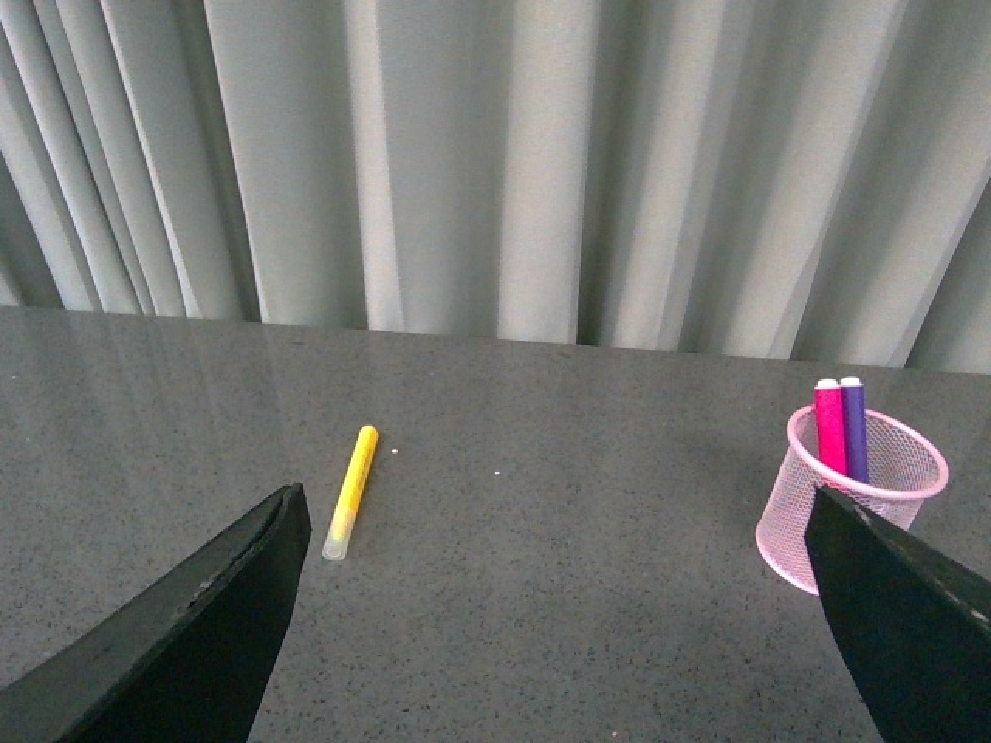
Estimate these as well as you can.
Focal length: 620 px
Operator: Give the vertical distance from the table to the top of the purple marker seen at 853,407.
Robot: 0.127m.
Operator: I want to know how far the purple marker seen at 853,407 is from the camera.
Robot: 0.370m.
